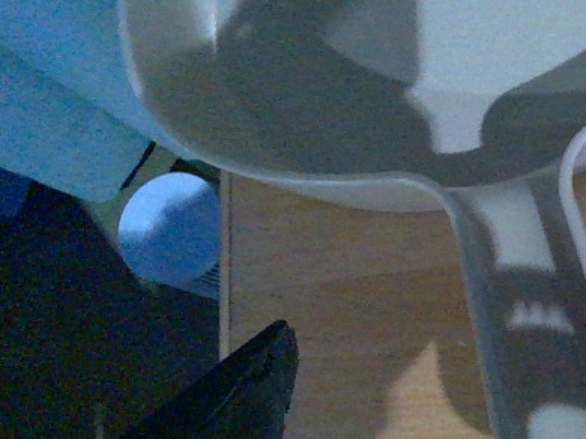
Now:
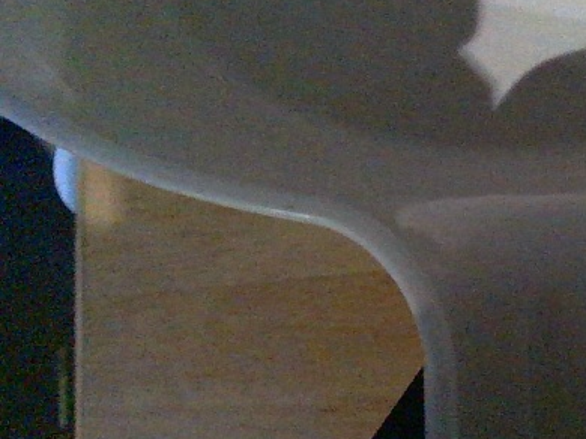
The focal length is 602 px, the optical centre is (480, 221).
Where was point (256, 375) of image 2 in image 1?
[343, 336]
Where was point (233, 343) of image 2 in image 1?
[329, 318]
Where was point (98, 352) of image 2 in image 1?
[242, 327]
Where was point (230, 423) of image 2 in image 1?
[327, 367]
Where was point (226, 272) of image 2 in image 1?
[323, 274]
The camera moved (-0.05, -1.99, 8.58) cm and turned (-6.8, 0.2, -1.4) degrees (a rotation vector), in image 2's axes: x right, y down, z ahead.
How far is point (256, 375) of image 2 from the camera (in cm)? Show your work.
In image 1: (343, 336)
Lens distortion: small
Corrected for the turn = (343, 336) rotated by (6.8, -0.2, 1.4) degrees = (341, 260)
Shift in y = 260 - 375 = -115 px
Pixels from centre = 260 - 221 = 39 px
Depth = (focal length * move down - pixels from centre * move ahead) / shift = (602 * (-1.99) - 39 * 8.58) / (-115) = (-1197.98 - 334.62) / (-115) = -1532.6 / (-115) = 13.3 cm
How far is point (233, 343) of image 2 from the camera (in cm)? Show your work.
In image 1: (329, 318)
Lens distortion: small
Corrected for the turn = (329, 318) rotated by (6.8, -0.2, 1.4) degrees = (327, 242)
Shift in y = 242 - 343 = -101 px
Pixels from centre = 242 - 221 = 21 px
Depth = (focal length * move down - pixels from centre * move ahead) / shift = (602 * (-1.99) - 21 * 8.58) / (-101) = (-1197.98 - 180.18) / (-101) = -1378.16 / (-101) = 13.6 cm
